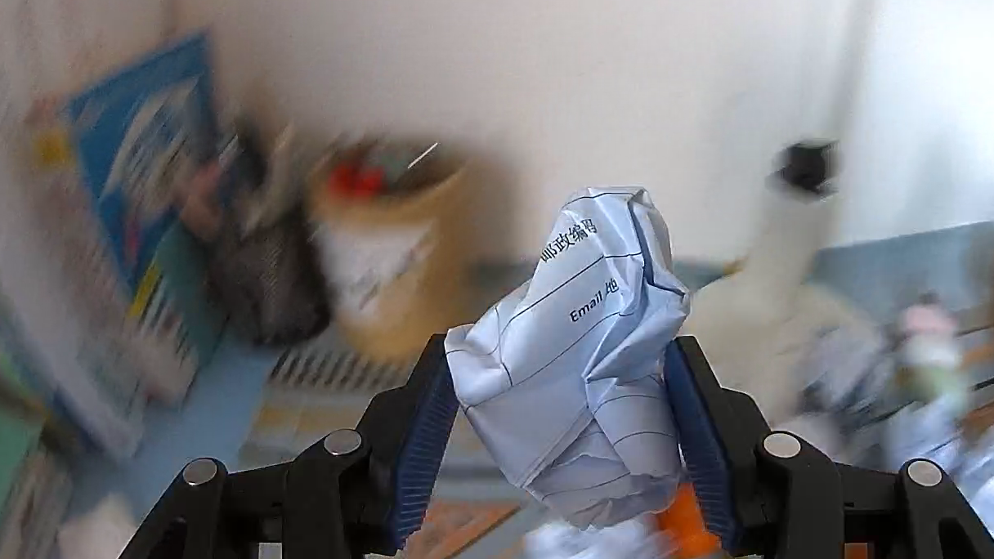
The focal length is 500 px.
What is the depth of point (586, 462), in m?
0.098
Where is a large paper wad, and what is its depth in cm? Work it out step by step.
Position in the image: (557, 374)
Endpoints: (463, 405), (677, 331)
Apparent size = sqrt((677 - 463)^2 + (405 - 331)^2) = 226 px
Physical size: about 4.9 cm
Distance from the camera = focal length * physical size / apparent size = 500 * 4.9 / 226 = 10.8 cm
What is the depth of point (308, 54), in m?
0.293
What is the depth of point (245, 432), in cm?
24.0
